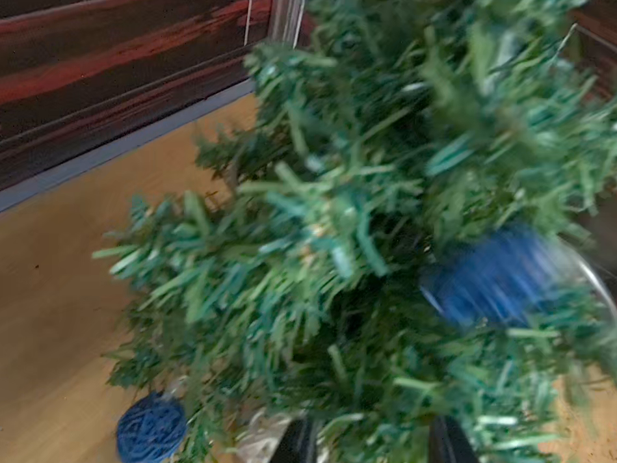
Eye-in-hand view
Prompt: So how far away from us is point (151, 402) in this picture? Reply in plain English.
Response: About 8.9 in from the camera.

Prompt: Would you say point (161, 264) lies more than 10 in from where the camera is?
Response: No.

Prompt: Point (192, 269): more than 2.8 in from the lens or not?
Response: Yes.

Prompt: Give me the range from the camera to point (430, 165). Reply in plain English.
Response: Approximately 4.8 in.

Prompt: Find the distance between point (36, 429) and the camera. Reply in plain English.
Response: Maybe 13.8 in.

